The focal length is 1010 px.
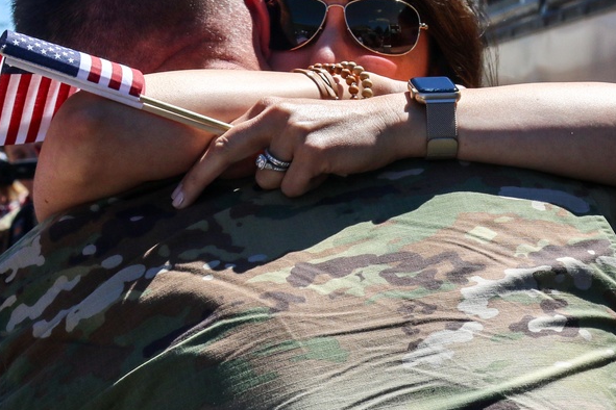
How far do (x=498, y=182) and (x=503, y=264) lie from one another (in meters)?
0.17

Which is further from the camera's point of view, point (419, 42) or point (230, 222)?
point (419, 42)

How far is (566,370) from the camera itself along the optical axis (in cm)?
122

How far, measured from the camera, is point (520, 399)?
3.86ft

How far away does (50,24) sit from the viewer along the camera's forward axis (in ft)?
5.23

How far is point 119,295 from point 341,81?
0.55 metres

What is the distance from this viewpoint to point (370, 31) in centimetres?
207

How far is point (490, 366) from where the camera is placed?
3.92 ft

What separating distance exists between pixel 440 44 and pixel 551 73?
3.18 metres

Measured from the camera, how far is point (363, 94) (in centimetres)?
161

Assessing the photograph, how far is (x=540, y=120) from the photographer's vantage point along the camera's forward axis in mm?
1452

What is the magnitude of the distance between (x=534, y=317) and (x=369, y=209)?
0.82 ft

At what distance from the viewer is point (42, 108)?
5.10 ft

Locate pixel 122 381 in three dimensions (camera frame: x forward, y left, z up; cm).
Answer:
(122, 22, -21)

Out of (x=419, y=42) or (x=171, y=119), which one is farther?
(x=419, y=42)

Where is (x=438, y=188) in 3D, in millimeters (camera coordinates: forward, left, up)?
(1390, -177, 22)

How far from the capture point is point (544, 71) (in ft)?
17.5

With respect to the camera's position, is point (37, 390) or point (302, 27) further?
point (302, 27)

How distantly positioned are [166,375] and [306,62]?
106 cm

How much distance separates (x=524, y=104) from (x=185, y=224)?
1.71 feet

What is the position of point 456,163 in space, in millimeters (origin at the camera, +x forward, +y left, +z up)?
(1441, -208, 58)
